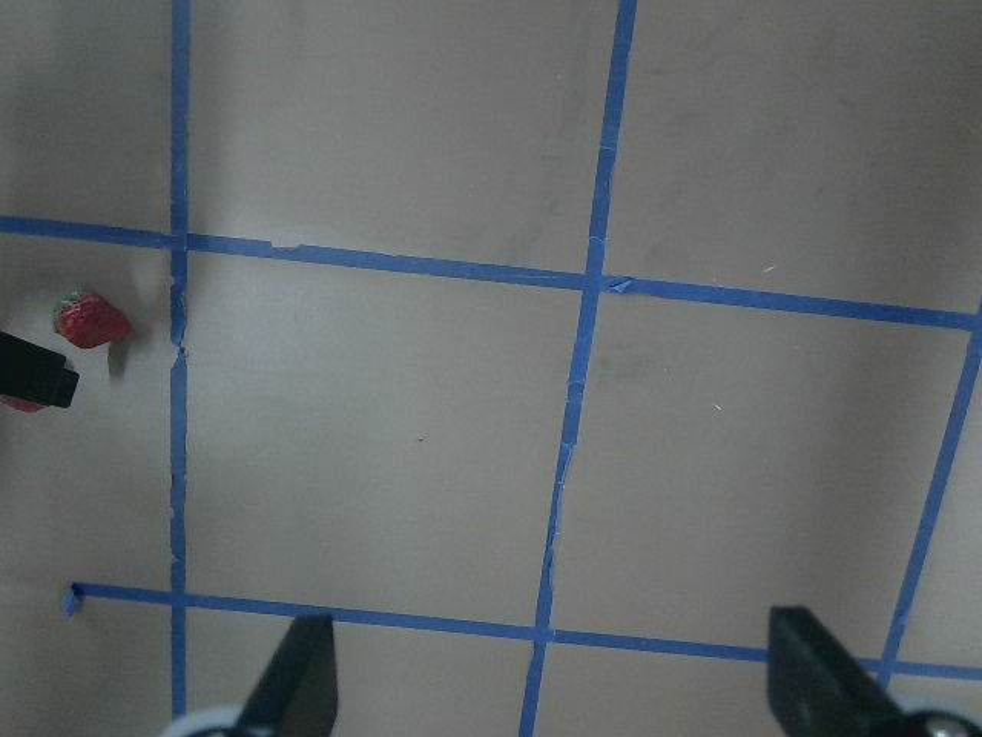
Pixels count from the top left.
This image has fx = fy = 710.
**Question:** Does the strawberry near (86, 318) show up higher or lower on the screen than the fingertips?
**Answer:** higher

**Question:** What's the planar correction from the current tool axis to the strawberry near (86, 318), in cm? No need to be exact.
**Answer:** left by 24 cm; up by 6 cm

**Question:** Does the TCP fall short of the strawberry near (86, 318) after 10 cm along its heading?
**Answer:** yes

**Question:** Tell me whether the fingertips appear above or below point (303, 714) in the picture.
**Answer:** above

